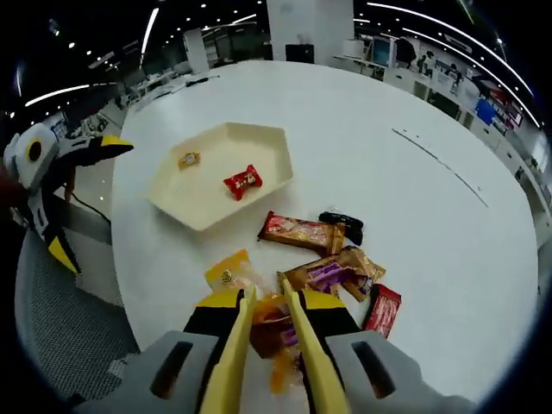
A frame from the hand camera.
[request] Can you tell if the spot at pixel (270, 107) is more than 800mm away from the camera? (Y/N)
[reply] N
[request] I'd like the distance from the camera to the spot at pixel (223, 301). Answer in millimeters.
[reply] 86mm
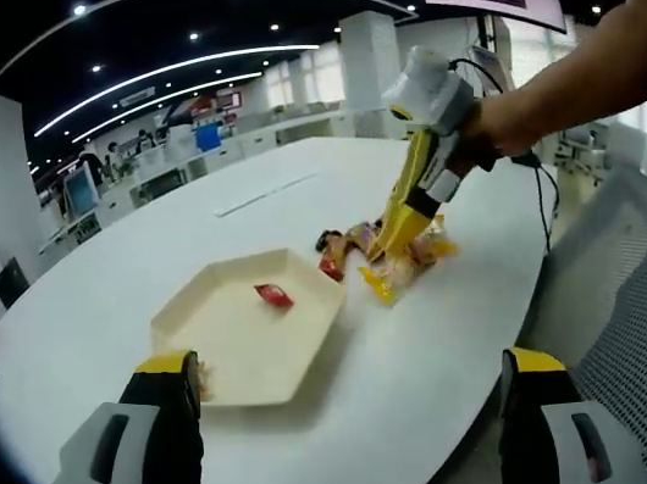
[request] Can you tell if the spot at pixel (318, 366) is more than 400mm away from the camera? (Y/N)
[reply] N
[request] I'd like the distance from the camera to the spot at pixel (449, 274). Answer in millimeters.
[reply] 269mm
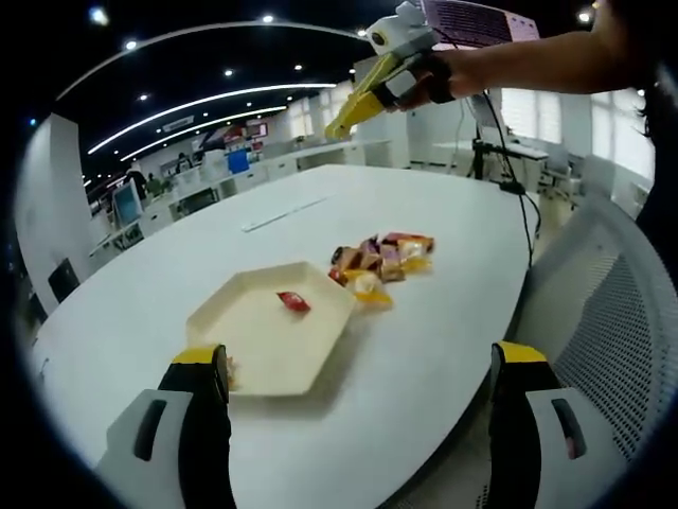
[request] Can you tell if the spot at pixel (213, 340) is more than 500mm away from the camera? (Y/N)
[reply] N
[request] I'd like the distance from the camera to the spot at pixel (438, 165). Answer in millimeters.
[reply] 4380mm
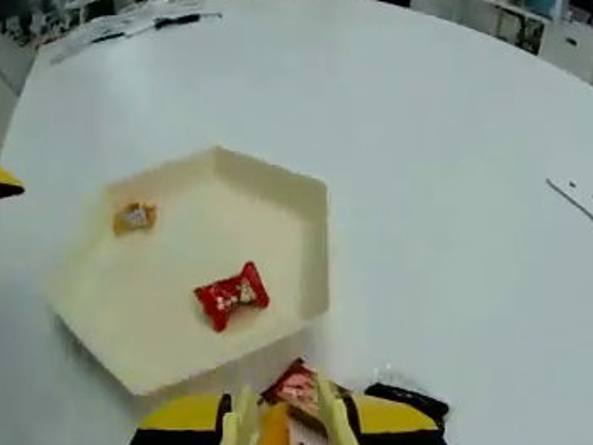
[request] Can you tell if the spot at pixel (9, 58) is more than 400mm away from the camera? (Y/N)
[reply] Y
[request] I'd like the distance from the camera to the spot at pixel (575, 68). Answer in millimeters.
[reply] 1488mm
